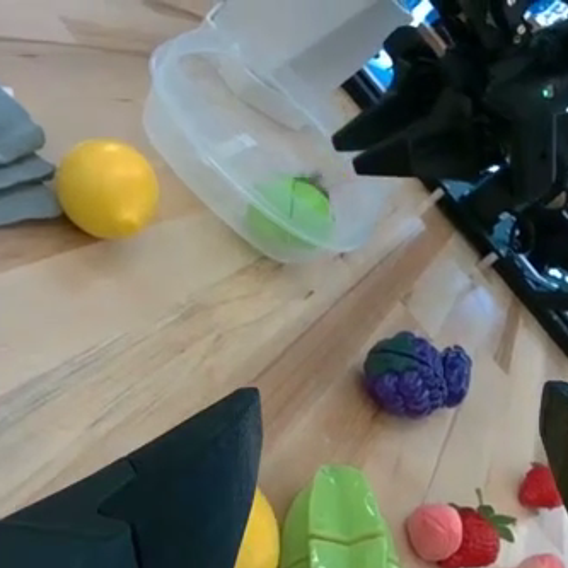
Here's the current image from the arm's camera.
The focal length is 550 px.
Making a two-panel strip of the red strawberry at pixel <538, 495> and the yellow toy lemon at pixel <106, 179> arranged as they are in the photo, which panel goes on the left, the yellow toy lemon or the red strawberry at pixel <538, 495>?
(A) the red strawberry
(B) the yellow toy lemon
B
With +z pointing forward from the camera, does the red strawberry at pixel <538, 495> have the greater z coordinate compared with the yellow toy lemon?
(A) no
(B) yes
B
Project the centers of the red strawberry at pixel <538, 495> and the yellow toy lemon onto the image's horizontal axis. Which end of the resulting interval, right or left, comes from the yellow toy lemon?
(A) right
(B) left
B
